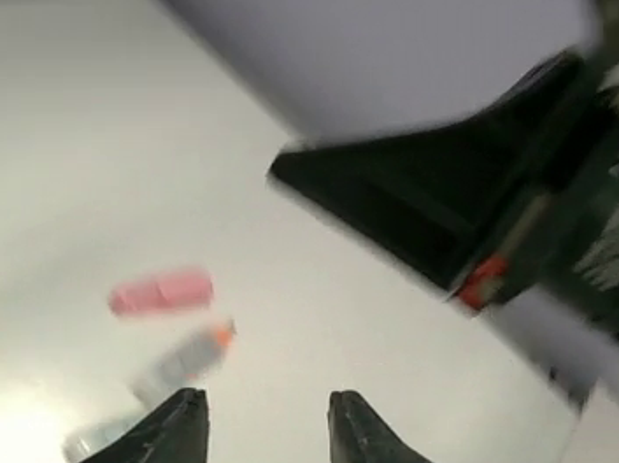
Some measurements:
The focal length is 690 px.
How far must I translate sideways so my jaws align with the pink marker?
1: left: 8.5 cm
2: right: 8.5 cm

1

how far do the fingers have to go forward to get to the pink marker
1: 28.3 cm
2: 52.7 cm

1

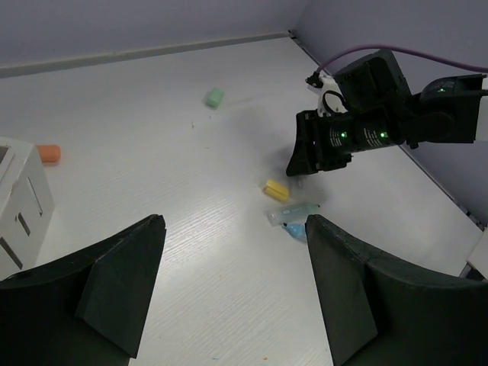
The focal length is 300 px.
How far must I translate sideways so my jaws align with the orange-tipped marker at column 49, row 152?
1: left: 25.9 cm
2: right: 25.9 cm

1

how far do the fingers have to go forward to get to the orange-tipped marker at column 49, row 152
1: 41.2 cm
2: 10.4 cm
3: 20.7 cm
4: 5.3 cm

3

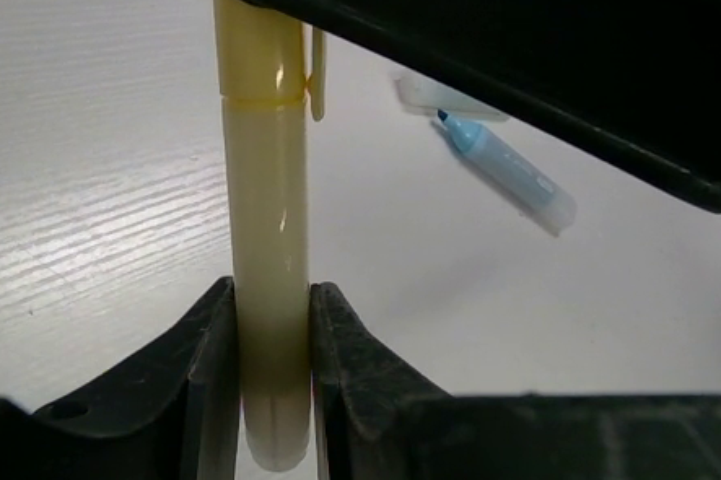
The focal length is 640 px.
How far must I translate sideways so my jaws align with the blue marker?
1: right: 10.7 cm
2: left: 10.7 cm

1

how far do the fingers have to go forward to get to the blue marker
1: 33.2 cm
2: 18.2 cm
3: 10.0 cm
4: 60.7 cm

2

